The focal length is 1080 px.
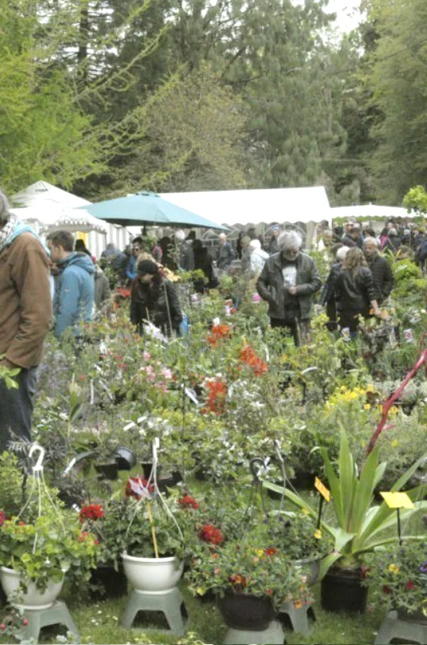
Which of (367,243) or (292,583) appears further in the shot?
(367,243)

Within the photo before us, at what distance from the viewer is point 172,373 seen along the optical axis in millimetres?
7863

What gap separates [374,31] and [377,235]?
2713 cm

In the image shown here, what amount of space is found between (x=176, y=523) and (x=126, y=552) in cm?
25

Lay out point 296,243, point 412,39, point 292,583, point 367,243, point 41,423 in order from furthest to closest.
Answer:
point 412,39 → point 367,243 → point 296,243 → point 41,423 → point 292,583

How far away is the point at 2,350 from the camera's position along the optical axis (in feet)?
16.9

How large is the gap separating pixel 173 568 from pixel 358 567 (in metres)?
0.85

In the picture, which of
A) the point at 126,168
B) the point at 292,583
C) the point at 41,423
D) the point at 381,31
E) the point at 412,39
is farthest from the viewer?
the point at 381,31

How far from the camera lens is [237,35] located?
41.5m

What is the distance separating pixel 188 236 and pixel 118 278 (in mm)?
11900

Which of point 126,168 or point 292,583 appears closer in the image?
point 292,583

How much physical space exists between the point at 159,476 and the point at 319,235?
20.1 m

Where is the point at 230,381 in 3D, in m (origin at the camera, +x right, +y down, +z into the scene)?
(0.12, 0.42, 7.59)

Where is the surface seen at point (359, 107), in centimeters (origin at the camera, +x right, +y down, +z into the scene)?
(698, -1025, 5150)

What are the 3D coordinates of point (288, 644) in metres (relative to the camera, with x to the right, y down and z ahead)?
(0.29, 1.26, 4.24)

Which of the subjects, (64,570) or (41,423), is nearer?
(64,570)

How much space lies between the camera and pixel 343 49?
4528 cm

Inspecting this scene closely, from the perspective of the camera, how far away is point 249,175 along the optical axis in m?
41.8

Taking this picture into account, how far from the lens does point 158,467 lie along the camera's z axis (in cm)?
608

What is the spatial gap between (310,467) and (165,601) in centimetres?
239

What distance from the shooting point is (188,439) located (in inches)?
251

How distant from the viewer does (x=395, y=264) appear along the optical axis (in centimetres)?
1435

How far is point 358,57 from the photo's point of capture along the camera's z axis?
5144cm
